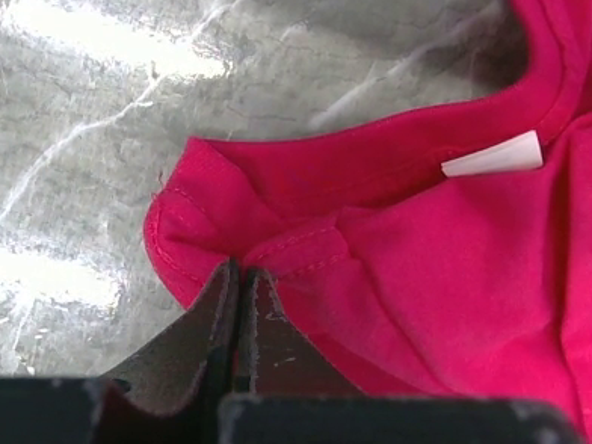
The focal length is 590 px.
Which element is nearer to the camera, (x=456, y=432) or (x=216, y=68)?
(x=456, y=432)

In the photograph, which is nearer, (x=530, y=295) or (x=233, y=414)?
(x=233, y=414)

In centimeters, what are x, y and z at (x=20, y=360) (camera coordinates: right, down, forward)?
(-8.6, 4.3, 18.0)

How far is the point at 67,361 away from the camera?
0.182 metres

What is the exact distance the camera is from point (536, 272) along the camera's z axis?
0.181 m

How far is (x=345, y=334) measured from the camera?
0.177 metres

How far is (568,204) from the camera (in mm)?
183

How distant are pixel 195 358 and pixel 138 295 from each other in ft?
0.331

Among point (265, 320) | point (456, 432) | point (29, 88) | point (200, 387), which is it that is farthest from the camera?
point (29, 88)

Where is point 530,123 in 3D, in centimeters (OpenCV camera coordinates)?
(7.1, -3.0, 18.1)

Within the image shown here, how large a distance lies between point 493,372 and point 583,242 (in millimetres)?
48

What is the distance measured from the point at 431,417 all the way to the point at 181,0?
16.0 centimetres

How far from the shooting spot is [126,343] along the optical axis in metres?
0.184

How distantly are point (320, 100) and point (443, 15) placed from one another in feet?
0.149

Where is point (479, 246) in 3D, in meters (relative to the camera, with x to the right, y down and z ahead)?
(0.055, 0.007, 0.179)

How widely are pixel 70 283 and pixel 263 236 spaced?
0.200 ft

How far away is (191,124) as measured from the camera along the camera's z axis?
175 millimetres

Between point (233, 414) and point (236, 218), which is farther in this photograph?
point (236, 218)

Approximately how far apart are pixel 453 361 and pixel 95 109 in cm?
13.0

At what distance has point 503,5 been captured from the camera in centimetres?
18.3

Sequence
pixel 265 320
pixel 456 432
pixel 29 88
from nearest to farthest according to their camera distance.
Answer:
pixel 456 432 < pixel 265 320 < pixel 29 88

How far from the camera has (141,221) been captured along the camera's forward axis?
0.584ft

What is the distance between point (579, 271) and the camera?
0.183 meters
